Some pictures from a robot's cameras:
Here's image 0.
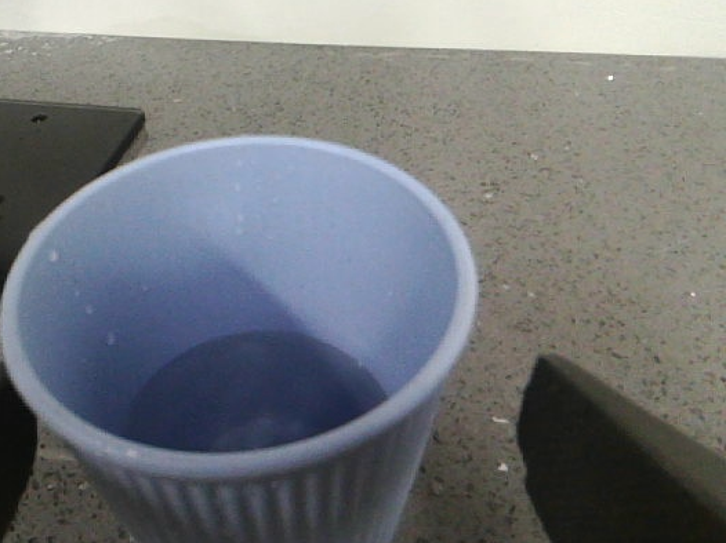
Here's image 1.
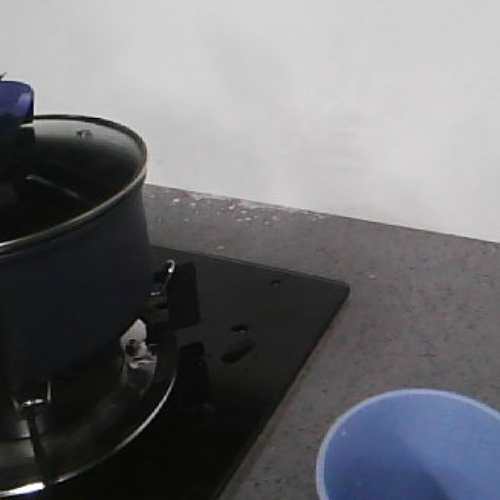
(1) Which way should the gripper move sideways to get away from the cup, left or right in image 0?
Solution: right
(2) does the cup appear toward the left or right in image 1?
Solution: right
